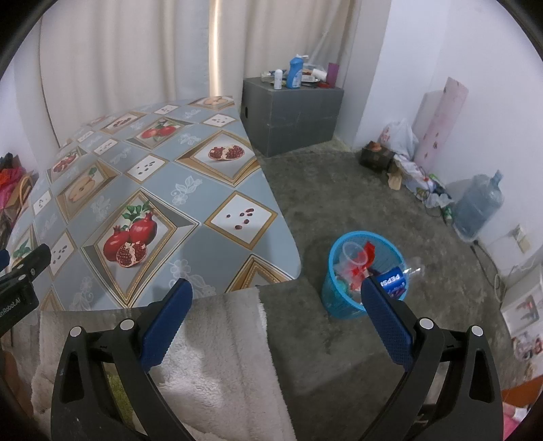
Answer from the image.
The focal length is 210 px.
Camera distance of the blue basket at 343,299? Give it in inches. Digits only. 17.8
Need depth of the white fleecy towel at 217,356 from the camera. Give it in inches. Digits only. 8.3
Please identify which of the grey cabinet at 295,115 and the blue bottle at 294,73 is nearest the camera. blue bottle
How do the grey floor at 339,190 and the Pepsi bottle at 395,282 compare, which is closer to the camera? Pepsi bottle
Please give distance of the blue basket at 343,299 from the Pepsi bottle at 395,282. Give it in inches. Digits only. 5.6
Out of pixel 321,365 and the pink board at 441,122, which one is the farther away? pink board at 441,122
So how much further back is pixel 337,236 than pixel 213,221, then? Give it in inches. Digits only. 22.6
